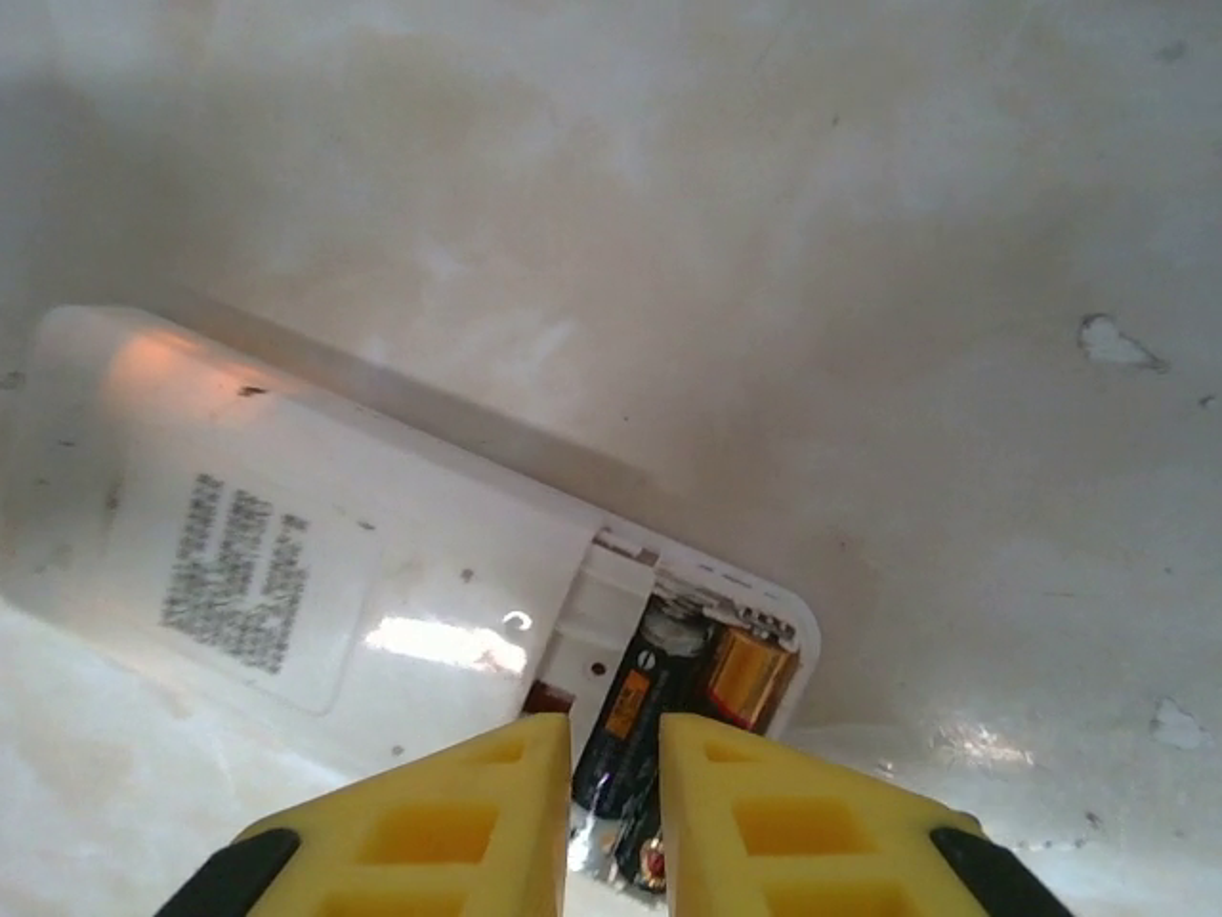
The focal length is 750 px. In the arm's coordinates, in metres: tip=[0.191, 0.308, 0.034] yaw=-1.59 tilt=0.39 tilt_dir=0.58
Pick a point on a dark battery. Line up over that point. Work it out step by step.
Dark battery: pixel (621, 707)
Spot straight below the gripper: (635, 707)
Gap right in the picture ~ -0.002 m
Gap up in the picture ~ 0.000 m
Picture right, in the arm's axes = (cos(yaw), sin(yaw)) = (cos(-1.59), sin(-1.59)) = (-0.019, -1.000)
Picture up, in the arm's axes = (-sin(yaw), cos(yaw)) = (1.000, -0.019)
Move = gap right * picture right + gap up * picture up = -0.002 * (-0.019, -1.000) + 0.000 * (1.000, -0.019) = (0.000, 0.002) m
New position = tip + move = (0.191, 0.308) + (0.000, 0.002) = (0.191, 0.310) m
Length of the move = sqrt(0.000**2 + 0.002**2) = 0.002 m
Lined up before the move (within 0.02 m)? 0.002 < 0.02, so yes
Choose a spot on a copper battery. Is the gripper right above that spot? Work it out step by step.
Copper battery: pixel (749, 673)
Spot straight below the gripper: (635, 707)
Gap right in the picture ~ 0.015 m
Gap up in the picture ~ 0.005 m
Picture right, in the arm's axes = (cos(yaw), sin(yaw)) = (cos(-1.59), sin(-1.59)) = (-0.019, -1.000)
Picture up, in the arm's axes = (-sin(yaw), cos(yaw)) = (1.000, -0.019)
Move = gap right * picture right + gap up * picture up = 0.015 * (-0.019, -1.000) + 0.005 * (1.000, -0.019) = (0.005, -0.015) m
New position = tip + move = (0.191, 0.308) + (0.005, -0.015) = (0.196, 0.293) m
Length of the move = sqrt(0.005**2 + (-0.015)**2) = 0.016 m
Lined up (within 0.02 m)? 0.016 < 0.02, so yes
